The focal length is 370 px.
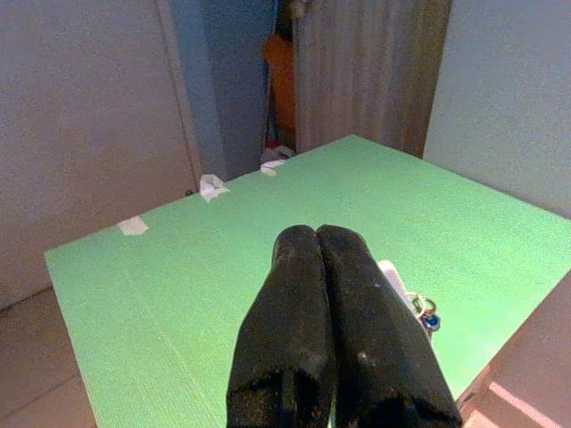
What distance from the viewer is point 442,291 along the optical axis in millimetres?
402

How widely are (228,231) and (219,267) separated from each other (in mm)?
71

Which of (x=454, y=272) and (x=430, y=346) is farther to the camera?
(x=454, y=272)

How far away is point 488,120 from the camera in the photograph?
551 millimetres

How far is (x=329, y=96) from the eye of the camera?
95.7cm

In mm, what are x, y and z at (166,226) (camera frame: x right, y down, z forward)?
(-178, 16, 531)

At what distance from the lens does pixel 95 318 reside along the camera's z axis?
404 millimetres

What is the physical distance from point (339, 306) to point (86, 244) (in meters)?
0.532

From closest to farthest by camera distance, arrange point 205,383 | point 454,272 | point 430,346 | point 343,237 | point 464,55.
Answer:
point 430,346, point 343,237, point 205,383, point 454,272, point 464,55

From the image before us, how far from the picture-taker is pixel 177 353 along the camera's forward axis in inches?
14.22

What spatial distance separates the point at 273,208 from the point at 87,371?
30.6 cm

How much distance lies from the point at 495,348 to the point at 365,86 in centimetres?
67.6

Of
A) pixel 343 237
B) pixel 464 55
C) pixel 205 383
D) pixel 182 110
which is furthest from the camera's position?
pixel 182 110

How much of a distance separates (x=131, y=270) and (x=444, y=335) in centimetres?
37.3

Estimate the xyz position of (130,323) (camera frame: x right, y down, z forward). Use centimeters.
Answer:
(-17.2, 11.8, 39.5)

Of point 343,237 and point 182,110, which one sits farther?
point 182,110

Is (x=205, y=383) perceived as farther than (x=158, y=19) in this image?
No

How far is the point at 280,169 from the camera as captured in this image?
2.074ft

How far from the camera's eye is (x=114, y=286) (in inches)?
17.41

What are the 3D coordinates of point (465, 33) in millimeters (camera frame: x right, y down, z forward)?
(259, -266, 527)

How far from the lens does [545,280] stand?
41.3 centimetres

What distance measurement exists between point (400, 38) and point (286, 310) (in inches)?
32.64

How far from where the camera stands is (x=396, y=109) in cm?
83.2
